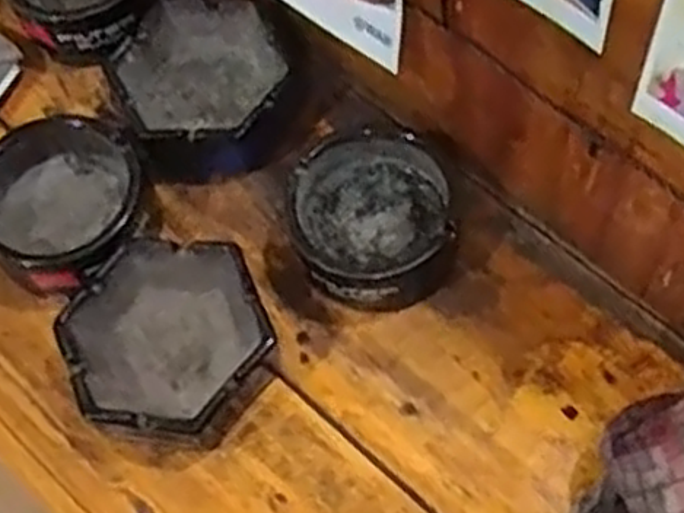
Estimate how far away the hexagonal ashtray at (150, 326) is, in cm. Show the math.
Edges: (54, 337), (274, 337)
Physical size ≈ 12.6 cm
Size in pixels = 274 - 54 = 220 px
Focal length ≈ 990 px
Distance = focal length · physical size / size in pixels = 990 · 12.6 / 220 = 56.7 cm
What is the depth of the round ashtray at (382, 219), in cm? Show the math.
Edges: (370, 128), (370, 310)
Physical size ≈ 11.0 cm
Size in pixels = 310 - 128 = 182 px
Distance = focal length · physical size / size in pixels = 990 · 11.0 / 182 = 59.8 cm
